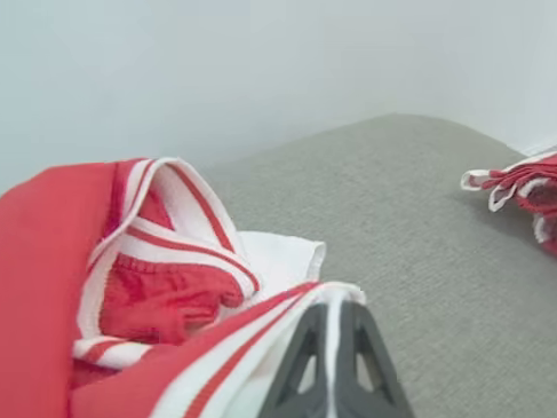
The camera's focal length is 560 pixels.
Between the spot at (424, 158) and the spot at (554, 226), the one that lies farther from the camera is the spot at (424, 158).
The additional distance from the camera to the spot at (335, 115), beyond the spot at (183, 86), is 15.2cm.
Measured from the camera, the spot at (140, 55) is 48.8cm away.
